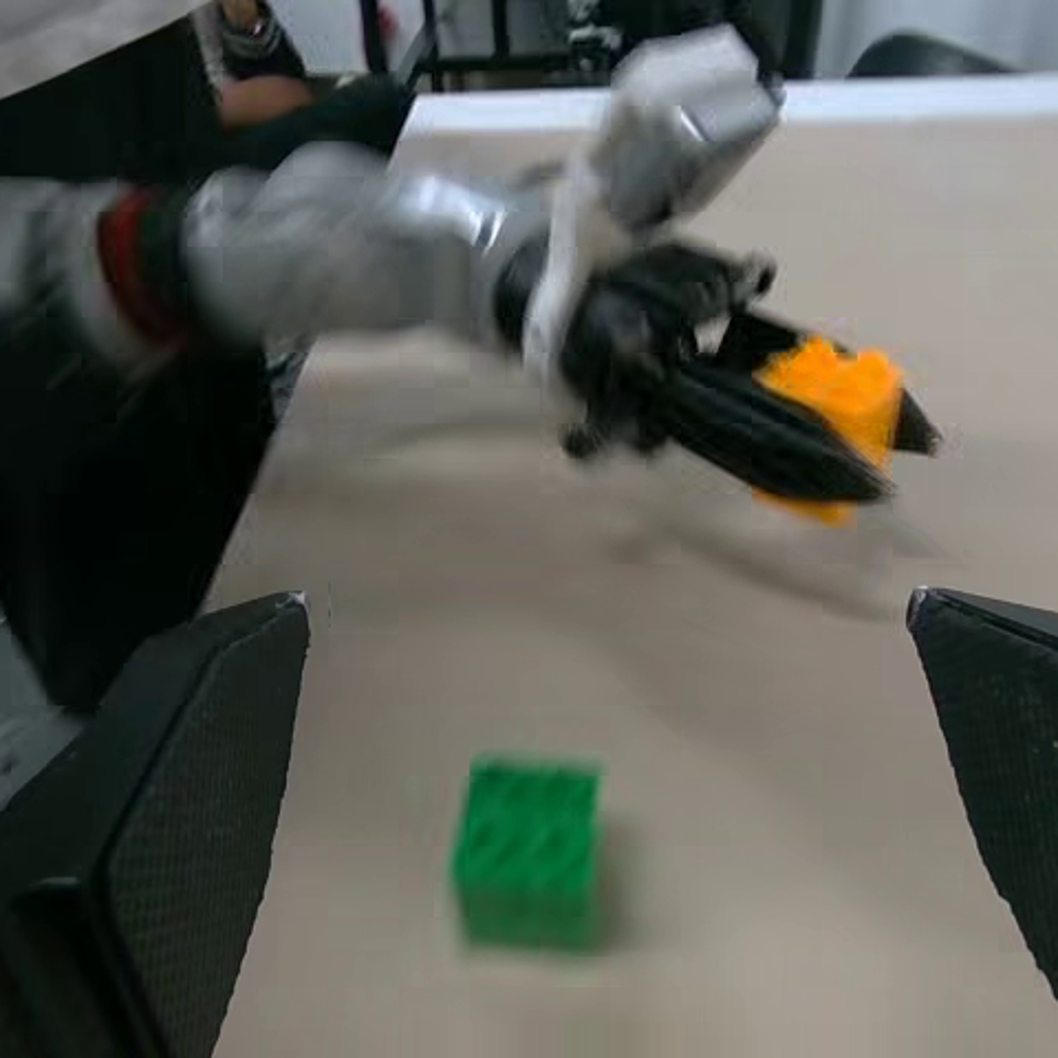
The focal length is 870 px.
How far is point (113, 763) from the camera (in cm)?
6.4
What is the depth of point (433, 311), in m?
0.311
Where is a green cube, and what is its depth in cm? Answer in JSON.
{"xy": [527, 838], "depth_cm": 18.8}
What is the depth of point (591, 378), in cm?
26.2
